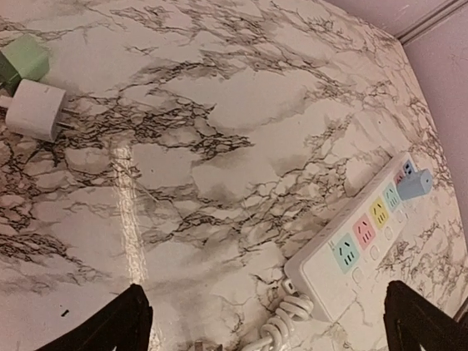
Prompt: Whether the white adapter at (x=36, y=106) is to the gripper's right.
Options: No | Yes
Response: No

Prompt: Along the direction of approach, how far does the white adapter at (x=36, y=106) lie ahead of the tips?
Options: 4.0 in | 2.9 in
Response: 4.0 in

Prompt: Before grasping, in my camera's picture, do I need to go up or down to point straight at the white adapter at (x=36, y=106)?
Options: down | up
Response: up

